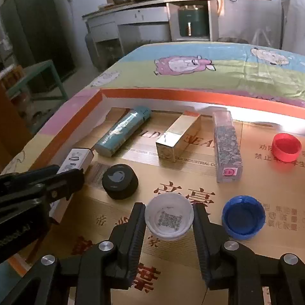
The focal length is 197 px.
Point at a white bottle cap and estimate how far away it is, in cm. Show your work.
Position in the image: (169, 216)
Edges: (169, 192), (169, 240)
Apparent size = 240 - 192 = 48 px
Actual size ≈ 3.1 cm
Distance from the camera = focal length · actual size / apparent size = 197 · 3.1 / 48 = 12.7 cm
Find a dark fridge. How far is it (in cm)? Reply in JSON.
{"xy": [39, 25], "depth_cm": 159.2}
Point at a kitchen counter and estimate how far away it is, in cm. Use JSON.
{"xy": [148, 3], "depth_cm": 118.1}
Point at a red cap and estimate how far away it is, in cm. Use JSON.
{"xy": [287, 147], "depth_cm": 16.3}
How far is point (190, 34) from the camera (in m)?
1.401
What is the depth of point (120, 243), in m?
0.084
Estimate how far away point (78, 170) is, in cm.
15.1
